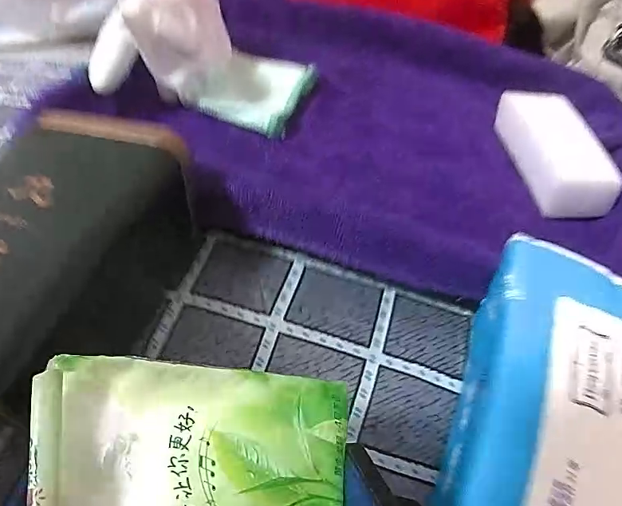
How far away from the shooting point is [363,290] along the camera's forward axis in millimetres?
217

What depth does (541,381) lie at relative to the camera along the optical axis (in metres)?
0.133

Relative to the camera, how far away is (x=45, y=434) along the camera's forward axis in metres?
0.085

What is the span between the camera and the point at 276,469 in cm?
9.9

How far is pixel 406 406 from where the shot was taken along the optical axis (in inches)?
7.24

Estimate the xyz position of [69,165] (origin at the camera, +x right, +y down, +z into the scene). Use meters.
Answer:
(-0.089, -0.036, 0.169)

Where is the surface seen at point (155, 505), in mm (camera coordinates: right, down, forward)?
(-30, 51, 87)

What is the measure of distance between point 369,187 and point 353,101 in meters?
0.079

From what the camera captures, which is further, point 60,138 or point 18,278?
point 60,138

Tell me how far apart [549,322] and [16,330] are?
16.5 centimetres

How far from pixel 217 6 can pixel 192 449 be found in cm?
28.2

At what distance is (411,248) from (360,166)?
8.2cm

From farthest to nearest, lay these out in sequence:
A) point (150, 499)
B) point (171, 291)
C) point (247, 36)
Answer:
point (247, 36) → point (171, 291) → point (150, 499)

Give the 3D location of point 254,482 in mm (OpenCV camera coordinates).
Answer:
(-11, 48, 96)

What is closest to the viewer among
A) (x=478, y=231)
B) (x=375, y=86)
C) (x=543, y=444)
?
(x=543, y=444)

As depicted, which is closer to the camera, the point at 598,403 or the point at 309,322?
the point at 598,403

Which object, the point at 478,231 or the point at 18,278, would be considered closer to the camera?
the point at 18,278

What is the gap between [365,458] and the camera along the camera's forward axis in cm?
10.4

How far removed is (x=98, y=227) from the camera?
151 millimetres

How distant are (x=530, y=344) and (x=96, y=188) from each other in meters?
0.154

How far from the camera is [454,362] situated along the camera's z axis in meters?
0.198

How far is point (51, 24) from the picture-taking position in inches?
12.76

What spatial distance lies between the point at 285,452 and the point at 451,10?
32.7 centimetres
